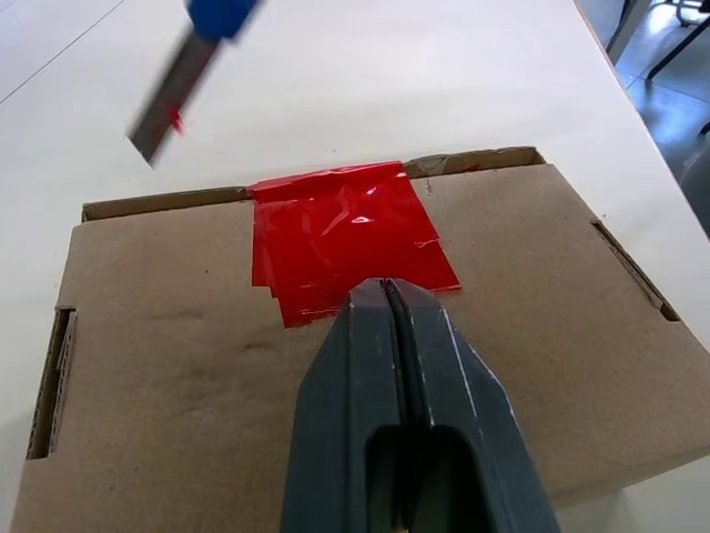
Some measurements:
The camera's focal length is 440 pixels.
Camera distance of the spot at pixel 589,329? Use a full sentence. From the lens, the spot at pixel 589,329 is about 10.5 centimeters away.
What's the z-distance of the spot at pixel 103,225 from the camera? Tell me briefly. The spot at pixel 103,225 sits 12.1 centimeters from the camera.
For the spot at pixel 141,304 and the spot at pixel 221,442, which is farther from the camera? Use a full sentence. When the spot at pixel 141,304 and the spot at pixel 221,442 are compared by camera distance, the farther is the spot at pixel 141,304.
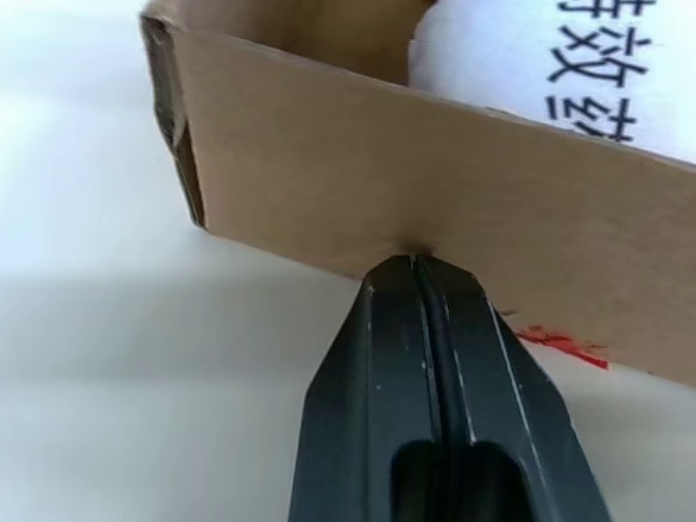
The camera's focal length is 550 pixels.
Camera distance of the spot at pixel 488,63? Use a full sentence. From the lens, the spot at pixel 488,63 is about 9.5 centimeters away.
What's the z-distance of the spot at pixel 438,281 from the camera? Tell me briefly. The spot at pixel 438,281 sits 7.7 centimeters from the camera.
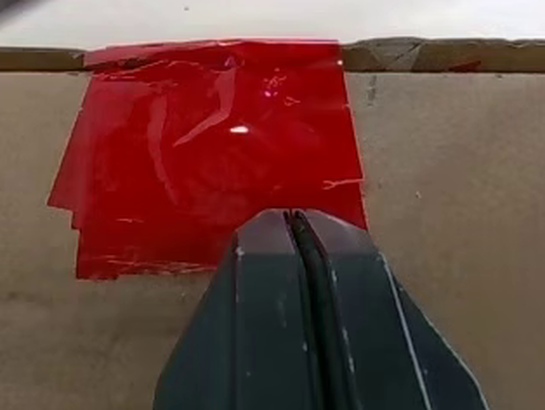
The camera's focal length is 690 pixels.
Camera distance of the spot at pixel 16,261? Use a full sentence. From the lens, the spot at pixel 16,261 is about 10.2 centimeters away.
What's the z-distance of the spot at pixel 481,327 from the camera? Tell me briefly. The spot at pixel 481,327 sits 9.7 centimeters from the camera.
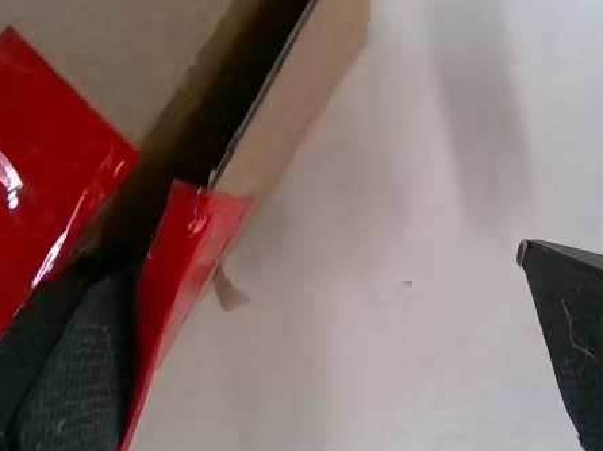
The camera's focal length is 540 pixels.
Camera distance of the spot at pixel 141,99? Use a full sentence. From the lens, the spot at pixel 141,99 is about 8.1 centimeters away.
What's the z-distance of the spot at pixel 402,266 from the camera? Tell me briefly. The spot at pixel 402,266 sits 13.3 centimeters from the camera.
